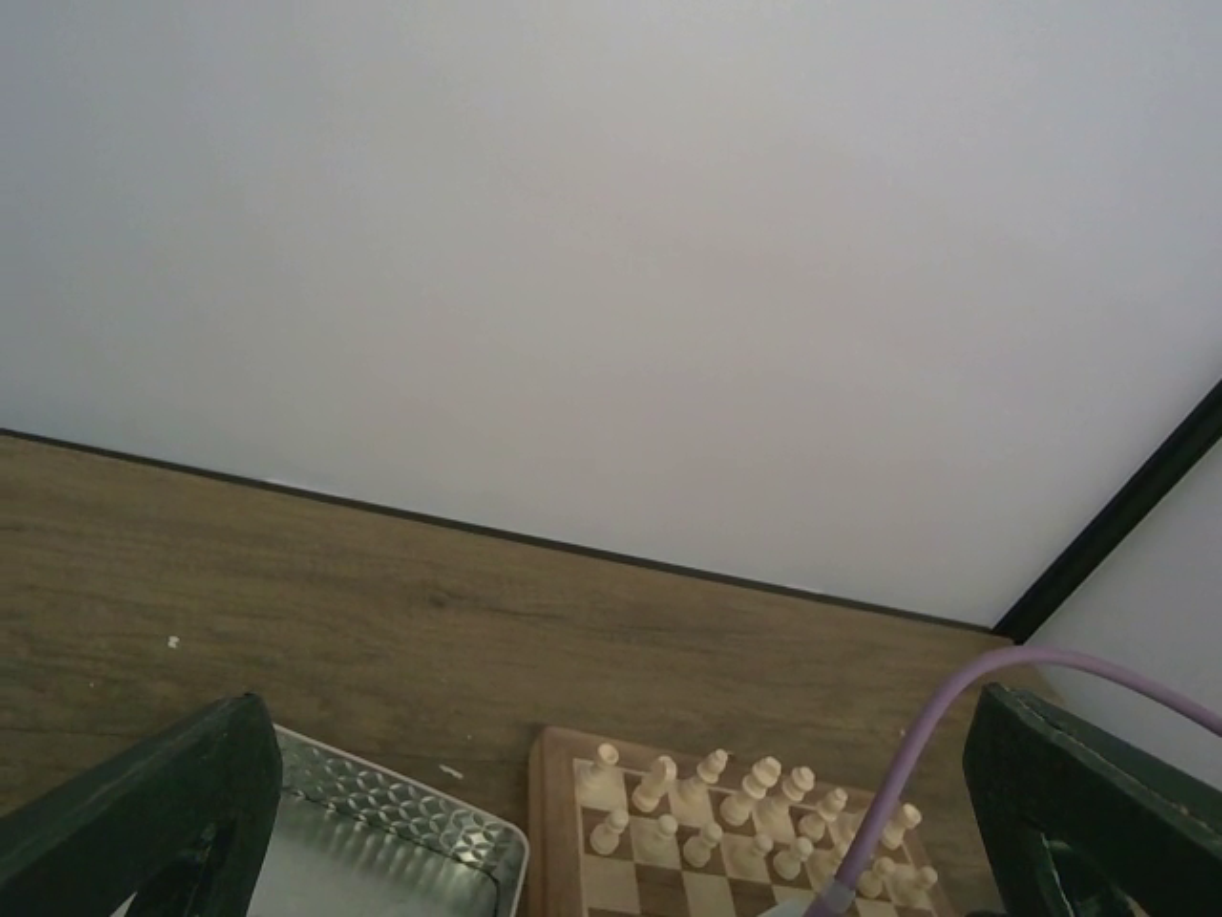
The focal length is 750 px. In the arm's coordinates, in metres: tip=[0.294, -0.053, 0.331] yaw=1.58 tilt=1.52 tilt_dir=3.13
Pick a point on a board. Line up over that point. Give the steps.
Board: at (575, 883)
Where the gripper would land: below the image
Error right in the image ≈ 0.103 m
Error up in the image ≈ 0.179 m
Image right, in the arm's axes = (cos(yaw), sin(yaw)) = (cos(1.58), sin(1.58)) = (-0.009, 1.000)
Image up, in the arm's axes = (-sin(yaw), cos(yaw)) = (-1.000, -0.009)
Move = error right · image right + error up · image up = 0.103 · (-0.009, 1.000) + 0.179 · (-1.000, -0.009) = (-0.180, 0.101) m
Goal = tip + move = (0.294, -0.053) + (-0.180, 0.101) = (0.114, 0.048) m
Length of the move = √((-0.180)² + 0.101²) = 0.206 m
Already lined up (within 0.02 m)? 0.206 ≥ 0.02, so no
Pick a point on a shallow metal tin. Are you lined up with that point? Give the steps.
Shallow metal tin: at (367, 841)
Where the gripper would land: below the image
Error right in the image ≈ -0.007 m
Error up in the image ≈ 0.184 m
Image right, in the arm's axes = (cos(yaw), sin(yaw)) = (cos(1.58), sin(1.58)) = (-0.009, 1.000)
Image up, in the arm's axes = (-sin(yaw), cos(yaw)) = (-1.000, -0.009)
Move = error right · image right + error up · image up = -0.007 · (-0.009, 1.000) + 0.184 · (-1.000, -0.009) = (-0.184, -0.009) m
Goal = tip + move = (0.294, -0.053) + (-0.184, -0.009) = (0.110, -0.062) m
Length of the move = √((-0.184)² + (-0.009)²) = 0.184 m
Lined up (within 0.02 m)? 0.184 ≥ 0.02, so no
